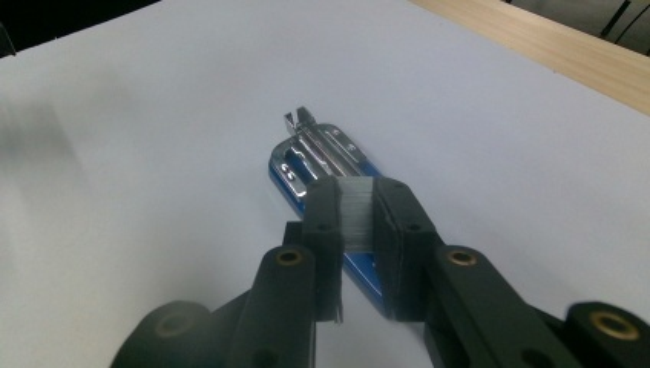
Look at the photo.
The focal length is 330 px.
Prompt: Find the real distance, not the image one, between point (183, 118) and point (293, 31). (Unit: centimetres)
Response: ~14.6 cm.

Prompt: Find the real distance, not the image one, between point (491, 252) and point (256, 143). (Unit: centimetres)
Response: ~17.3 cm.

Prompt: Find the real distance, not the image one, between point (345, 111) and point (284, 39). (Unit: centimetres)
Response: ~12.7 cm.

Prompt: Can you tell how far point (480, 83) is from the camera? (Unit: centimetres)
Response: ~26.4 cm.

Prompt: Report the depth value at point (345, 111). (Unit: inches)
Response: ~10.3 in.

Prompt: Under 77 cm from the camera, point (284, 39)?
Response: Yes.

